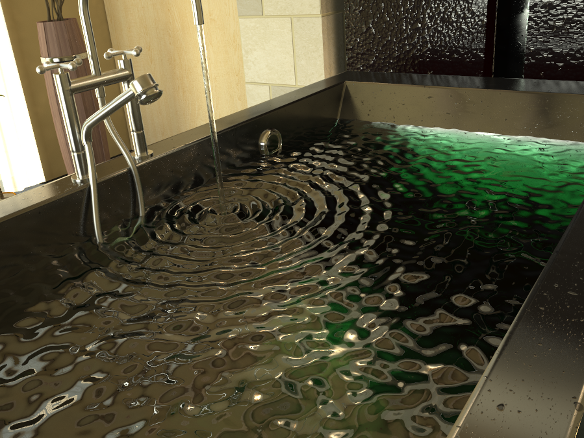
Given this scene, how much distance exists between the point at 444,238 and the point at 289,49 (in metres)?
1.70

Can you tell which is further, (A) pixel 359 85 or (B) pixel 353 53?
(B) pixel 353 53

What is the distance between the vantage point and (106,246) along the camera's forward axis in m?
1.18

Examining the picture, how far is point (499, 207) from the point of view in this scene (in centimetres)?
122

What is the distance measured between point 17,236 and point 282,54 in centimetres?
176

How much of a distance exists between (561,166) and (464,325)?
73 centimetres

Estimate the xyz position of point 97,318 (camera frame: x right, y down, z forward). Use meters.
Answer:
(-0.31, 0.16, 0.94)

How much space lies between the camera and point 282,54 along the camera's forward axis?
2596 mm

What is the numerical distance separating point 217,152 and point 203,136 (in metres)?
0.25

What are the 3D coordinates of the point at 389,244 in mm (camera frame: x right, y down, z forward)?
(186, 49, 1102)

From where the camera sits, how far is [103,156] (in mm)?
2912

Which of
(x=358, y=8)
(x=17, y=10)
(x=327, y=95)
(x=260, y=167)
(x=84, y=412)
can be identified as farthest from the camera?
(x=17, y=10)

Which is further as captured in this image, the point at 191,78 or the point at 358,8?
the point at 191,78

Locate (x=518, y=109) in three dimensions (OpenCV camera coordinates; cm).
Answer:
(65, -31, 165)

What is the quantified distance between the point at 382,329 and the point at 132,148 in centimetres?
349

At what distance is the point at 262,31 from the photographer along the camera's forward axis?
2.61 meters

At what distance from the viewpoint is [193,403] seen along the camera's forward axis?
748 mm

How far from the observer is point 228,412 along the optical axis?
2.37ft

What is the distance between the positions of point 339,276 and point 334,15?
1789 millimetres

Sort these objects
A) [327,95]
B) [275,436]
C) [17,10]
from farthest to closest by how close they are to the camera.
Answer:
[17,10] → [327,95] → [275,436]

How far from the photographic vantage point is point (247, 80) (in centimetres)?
277

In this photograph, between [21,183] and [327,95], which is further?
[21,183]

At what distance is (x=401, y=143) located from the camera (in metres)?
1.65
